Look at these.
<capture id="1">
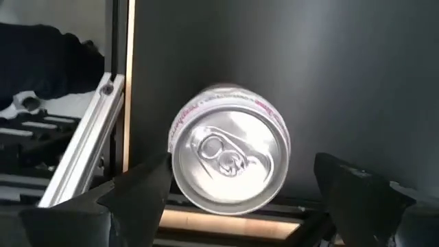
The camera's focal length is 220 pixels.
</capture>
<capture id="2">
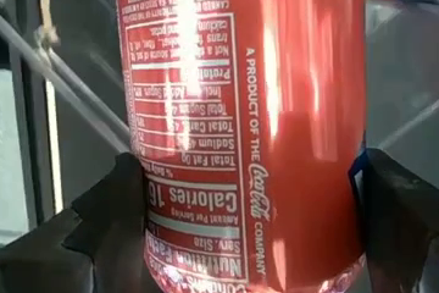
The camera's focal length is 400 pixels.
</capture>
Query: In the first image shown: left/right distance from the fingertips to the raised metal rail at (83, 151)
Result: 0.129 meters left
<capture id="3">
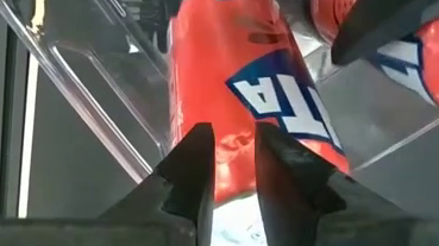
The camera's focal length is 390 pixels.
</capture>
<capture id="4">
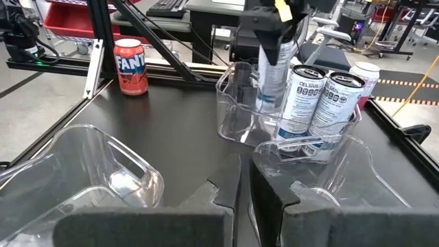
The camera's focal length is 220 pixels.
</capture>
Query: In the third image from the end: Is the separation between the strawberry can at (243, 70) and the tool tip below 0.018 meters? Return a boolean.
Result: False
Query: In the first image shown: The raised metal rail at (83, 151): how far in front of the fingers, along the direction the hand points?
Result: 0.072 meters
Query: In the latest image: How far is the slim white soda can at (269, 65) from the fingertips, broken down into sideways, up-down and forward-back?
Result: 0.071 meters right, 0.016 meters up, 0.310 meters forward
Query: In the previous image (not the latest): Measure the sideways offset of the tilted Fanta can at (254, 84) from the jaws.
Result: 0.009 meters right
